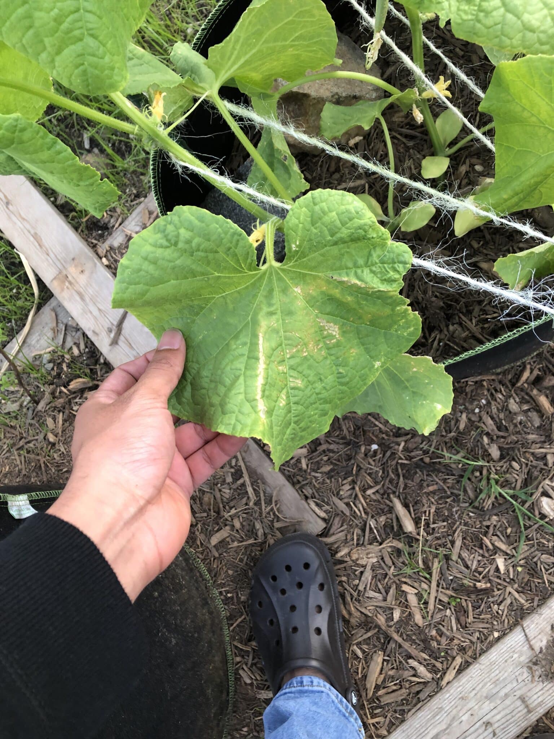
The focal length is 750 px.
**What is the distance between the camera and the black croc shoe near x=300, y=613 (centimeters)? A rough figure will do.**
About 95 centimeters

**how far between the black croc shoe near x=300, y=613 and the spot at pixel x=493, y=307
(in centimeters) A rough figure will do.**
About 45 centimeters

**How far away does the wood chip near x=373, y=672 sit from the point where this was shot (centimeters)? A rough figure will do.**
About 91 centimeters

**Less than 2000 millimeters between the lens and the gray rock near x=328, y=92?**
Yes

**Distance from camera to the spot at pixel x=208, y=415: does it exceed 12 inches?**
Yes

